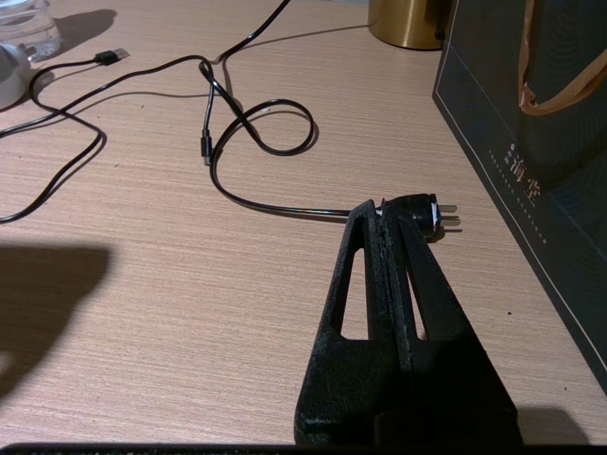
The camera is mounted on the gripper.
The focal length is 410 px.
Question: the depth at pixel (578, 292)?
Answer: Depth: 22.4 cm.

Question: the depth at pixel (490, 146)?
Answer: Depth: 30.1 cm.

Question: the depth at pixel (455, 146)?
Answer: Depth: 35.1 cm.

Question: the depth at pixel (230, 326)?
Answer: Depth: 25.6 cm.

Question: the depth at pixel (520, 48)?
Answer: Depth: 24.9 cm.

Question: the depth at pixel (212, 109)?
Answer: Depth: 40.5 cm.

